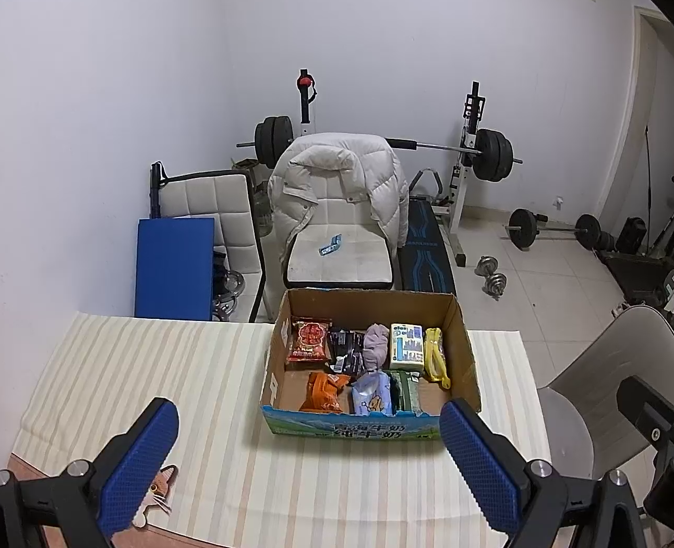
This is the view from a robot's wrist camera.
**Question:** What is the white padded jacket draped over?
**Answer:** The white padded jacket is draped over the back of a chair.

**Question:** Find the depth of the surface at <492, 373>. Give it in inches.
**Answer:** It's roughly 21.7 inches from the lens.

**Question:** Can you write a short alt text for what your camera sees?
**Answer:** An open box of small packaged items sits on a striped tablecloth, with a chair and weightlifting gear behind it.

**Question:** Is the yellow plush @ <434, 358> further back in the scene than the puffer jacket @ <383, 168>?
**Answer:** no

**Question:** What's the depth of the point @ <376, 345> in this frame (inches)?
**Answer:** The depth is 21.7 inches.

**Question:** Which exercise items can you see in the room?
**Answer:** Barbells, a barbell rack and dumbbells

**Question:** Estimate how far from the lens the surface at <360, 138> is. Give it in inches.
**Answer:** It's 47.1 inches away.

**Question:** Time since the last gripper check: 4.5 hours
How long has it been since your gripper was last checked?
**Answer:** It has been 4.5 hours since my gripper was last checked.

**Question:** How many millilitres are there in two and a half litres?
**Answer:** 2,500 millilitres

